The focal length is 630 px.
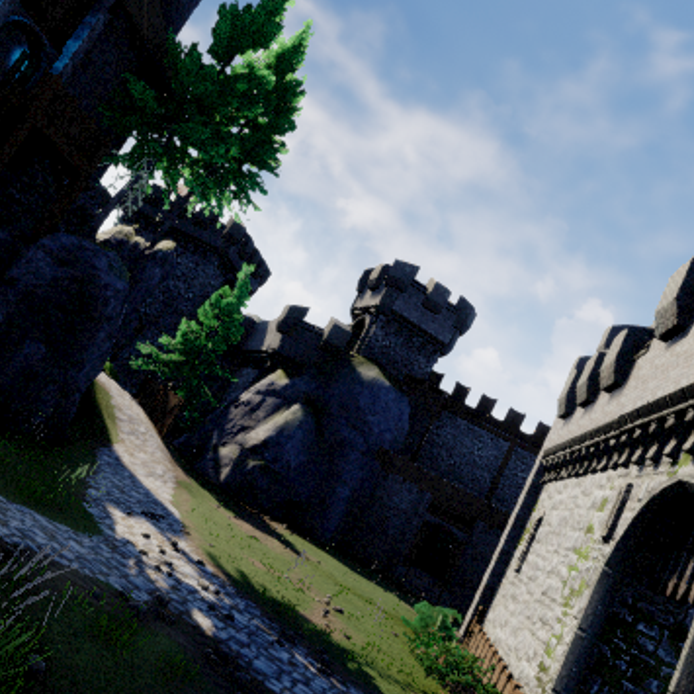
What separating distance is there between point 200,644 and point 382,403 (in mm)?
26456

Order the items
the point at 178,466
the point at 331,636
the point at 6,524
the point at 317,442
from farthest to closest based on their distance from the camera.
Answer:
the point at 317,442 → the point at 178,466 → the point at 331,636 → the point at 6,524

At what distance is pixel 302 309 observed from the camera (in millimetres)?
40329

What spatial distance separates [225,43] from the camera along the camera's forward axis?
22146mm

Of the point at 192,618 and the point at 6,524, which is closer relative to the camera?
the point at 6,524

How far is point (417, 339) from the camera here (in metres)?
41.6

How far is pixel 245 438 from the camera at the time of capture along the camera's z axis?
112 feet

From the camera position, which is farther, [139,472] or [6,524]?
[139,472]

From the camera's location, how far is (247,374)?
4548cm

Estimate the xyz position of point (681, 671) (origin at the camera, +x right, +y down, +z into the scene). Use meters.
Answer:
(4.55, 4.43, 8.90)

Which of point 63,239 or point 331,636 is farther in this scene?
point 63,239

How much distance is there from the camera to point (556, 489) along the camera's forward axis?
23582 mm

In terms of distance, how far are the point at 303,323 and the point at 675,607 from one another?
29.1m

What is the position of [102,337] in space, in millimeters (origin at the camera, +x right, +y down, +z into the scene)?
(-8077, -339, 20280)

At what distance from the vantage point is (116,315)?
2027 centimetres

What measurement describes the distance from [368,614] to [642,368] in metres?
11.8

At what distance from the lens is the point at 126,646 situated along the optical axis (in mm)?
7979

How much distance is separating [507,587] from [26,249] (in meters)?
20.3

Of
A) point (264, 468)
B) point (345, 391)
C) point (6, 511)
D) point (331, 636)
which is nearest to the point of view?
point (6, 511)

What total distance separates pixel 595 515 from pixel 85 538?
42.2 ft

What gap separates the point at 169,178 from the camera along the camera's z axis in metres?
24.4

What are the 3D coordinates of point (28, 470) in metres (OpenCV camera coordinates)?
(-7.86, 3.01, 15.22)

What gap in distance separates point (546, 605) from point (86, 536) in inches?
487
